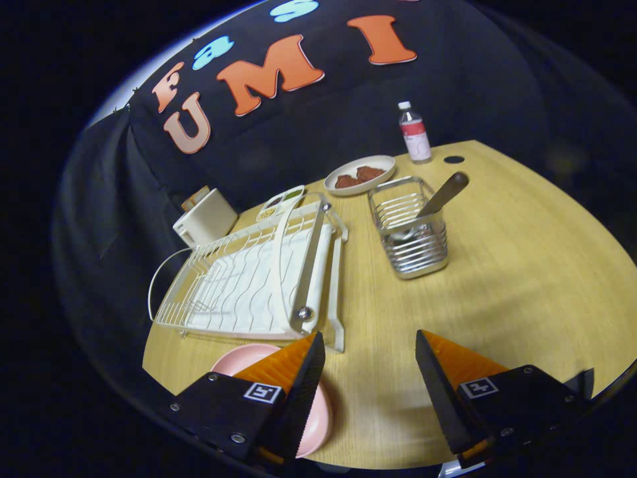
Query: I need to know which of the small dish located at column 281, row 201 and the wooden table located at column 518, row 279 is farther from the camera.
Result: the small dish
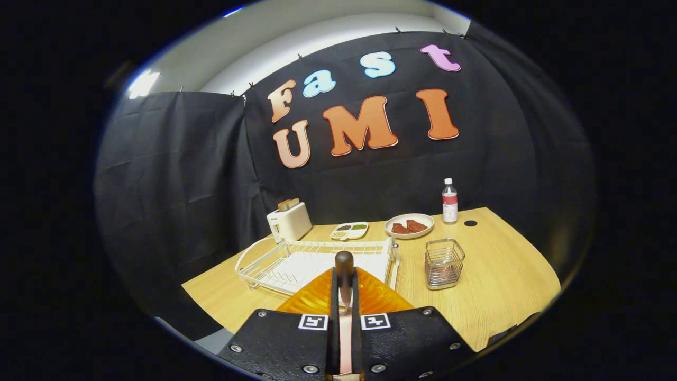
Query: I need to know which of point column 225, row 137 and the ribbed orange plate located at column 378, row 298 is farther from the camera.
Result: point column 225, row 137
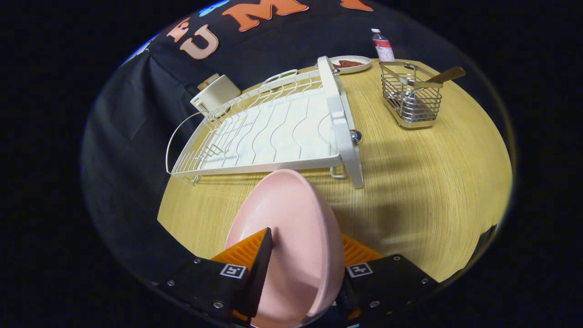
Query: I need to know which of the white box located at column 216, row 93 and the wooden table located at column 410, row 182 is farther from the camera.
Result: the white box
